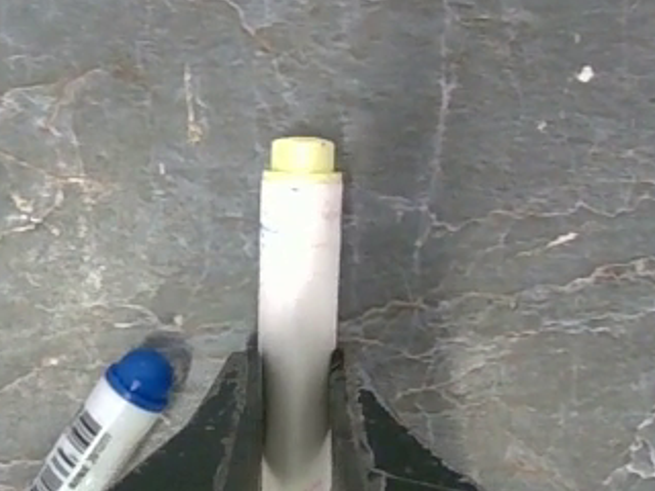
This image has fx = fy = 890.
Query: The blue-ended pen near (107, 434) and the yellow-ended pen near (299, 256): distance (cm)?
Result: About 4.5 cm.
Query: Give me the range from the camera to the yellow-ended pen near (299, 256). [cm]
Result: About 13.7 cm.
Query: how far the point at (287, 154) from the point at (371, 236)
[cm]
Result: About 2.2 cm.
